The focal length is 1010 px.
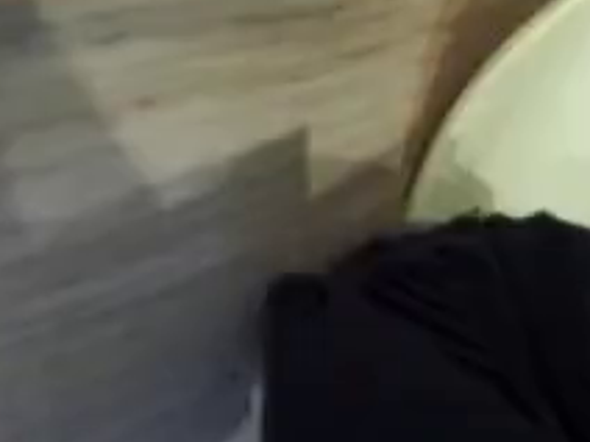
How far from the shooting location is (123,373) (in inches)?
5.75

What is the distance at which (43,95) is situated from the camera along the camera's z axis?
0.12 m

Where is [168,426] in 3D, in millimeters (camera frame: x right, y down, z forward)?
(-20, 32, 160)

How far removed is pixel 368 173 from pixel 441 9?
32 millimetres

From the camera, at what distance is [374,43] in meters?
0.17

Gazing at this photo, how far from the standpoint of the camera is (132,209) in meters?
0.14

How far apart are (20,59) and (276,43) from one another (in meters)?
0.05

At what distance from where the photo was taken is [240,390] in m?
0.17

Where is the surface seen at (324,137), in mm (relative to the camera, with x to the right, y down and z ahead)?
(5, -14, 167)

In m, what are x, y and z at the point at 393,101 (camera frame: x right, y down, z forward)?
(0.018, -0.021, 0.181)

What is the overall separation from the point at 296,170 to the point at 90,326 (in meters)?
0.04

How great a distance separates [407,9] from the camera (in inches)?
6.87

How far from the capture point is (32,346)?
0.13 meters

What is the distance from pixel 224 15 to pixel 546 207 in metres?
0.10

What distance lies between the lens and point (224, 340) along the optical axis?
0.539ft

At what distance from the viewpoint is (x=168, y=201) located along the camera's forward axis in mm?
141
